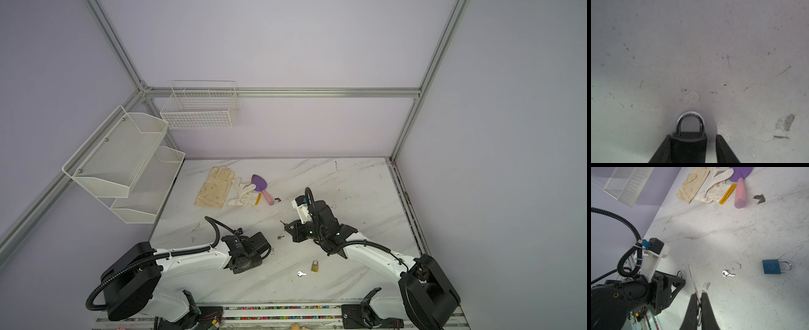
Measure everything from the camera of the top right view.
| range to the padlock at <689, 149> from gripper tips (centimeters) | 1.0 |
